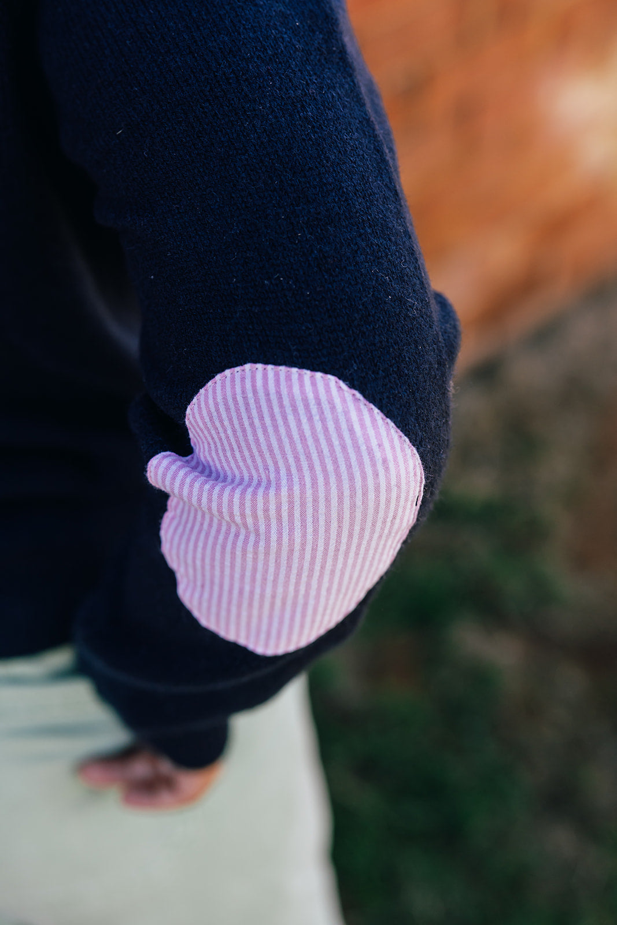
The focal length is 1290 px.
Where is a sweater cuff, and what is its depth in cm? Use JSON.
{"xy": [191, 744], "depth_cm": 84.6}
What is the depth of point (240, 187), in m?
0.61
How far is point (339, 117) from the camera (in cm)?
61.8
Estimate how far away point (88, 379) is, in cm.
81.1
